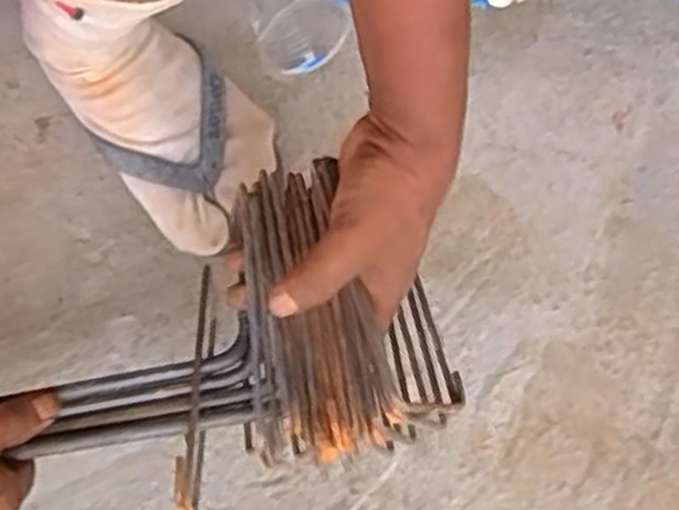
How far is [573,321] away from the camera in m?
0.650

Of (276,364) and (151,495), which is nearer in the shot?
(276,364)

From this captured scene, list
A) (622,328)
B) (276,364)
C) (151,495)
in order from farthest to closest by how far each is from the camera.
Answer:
(622,328), (151,495), (276,364)

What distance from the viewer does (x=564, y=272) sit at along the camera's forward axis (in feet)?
2.162

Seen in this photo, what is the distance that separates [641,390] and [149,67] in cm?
40.9

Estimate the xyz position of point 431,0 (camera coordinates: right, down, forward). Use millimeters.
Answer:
(43, -119, 408)

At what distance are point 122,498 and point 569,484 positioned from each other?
29.7 cm

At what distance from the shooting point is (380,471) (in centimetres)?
60.8

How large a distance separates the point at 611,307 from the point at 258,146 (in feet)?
0.922

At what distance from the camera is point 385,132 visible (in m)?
0.444

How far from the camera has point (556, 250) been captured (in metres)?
0.664

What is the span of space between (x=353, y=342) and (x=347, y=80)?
29.0 cm

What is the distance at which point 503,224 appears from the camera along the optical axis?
2.203ft

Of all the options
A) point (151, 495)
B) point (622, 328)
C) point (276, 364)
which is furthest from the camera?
point (622, 328)

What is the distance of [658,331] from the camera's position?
65.5 centimetres

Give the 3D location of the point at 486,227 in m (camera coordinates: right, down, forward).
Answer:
(0.109, -0.022, 0.672)

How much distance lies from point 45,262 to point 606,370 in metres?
0.407

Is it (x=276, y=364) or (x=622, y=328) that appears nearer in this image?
(x=276, y=364)

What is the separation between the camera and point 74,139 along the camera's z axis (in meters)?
0.660

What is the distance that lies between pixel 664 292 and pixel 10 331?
46.9 cm

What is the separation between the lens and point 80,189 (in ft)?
2.138

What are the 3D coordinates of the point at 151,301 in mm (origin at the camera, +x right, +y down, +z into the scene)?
(-134, 32, 630)
